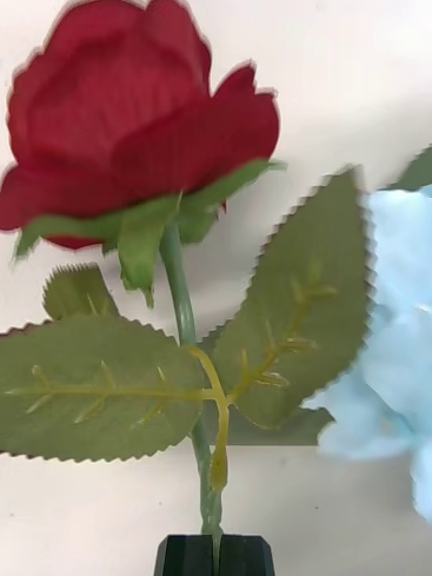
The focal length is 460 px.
### For this image, is the point at (265,498) less than 100 mm away from the camera?
A. Yes
B. No
B.

### Does the gap between the lens and the point at (66,535) exceed 440 mm?
A. Yes
B. No
B.

### So how far away from us is the point at (412,548) in this picture?
A. 375 mm
B. 122 mm
C. 214 mm
C.

### Taking depth into account, what's the distance between the point at (370,557) and the point at (380,42)?
A. 242 mm
B. 417 mm
C. 721 mm
D. 1247 mm
A.

